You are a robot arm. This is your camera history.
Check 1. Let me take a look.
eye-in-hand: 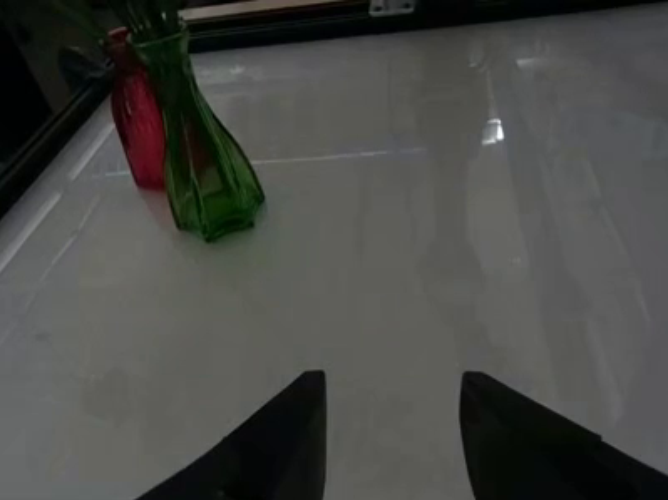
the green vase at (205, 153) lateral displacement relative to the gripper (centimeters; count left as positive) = 10.1
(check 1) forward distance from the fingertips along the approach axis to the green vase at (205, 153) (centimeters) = 24.9
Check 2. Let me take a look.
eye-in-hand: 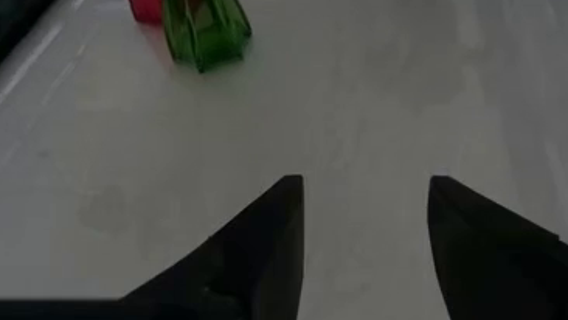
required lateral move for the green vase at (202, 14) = left
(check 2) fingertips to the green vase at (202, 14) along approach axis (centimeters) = 26.0
